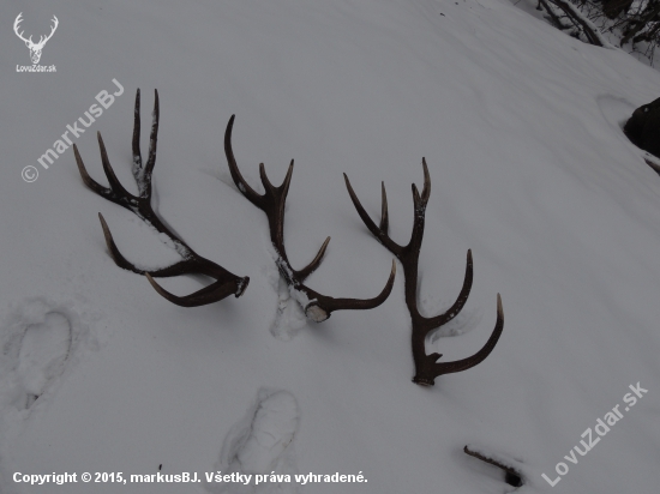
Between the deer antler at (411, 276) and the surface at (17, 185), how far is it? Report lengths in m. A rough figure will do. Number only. 1.29
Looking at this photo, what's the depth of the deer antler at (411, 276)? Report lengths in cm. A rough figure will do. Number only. 226
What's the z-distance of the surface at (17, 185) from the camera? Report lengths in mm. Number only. 1951
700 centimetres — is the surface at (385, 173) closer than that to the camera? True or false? true
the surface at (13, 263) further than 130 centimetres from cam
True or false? true
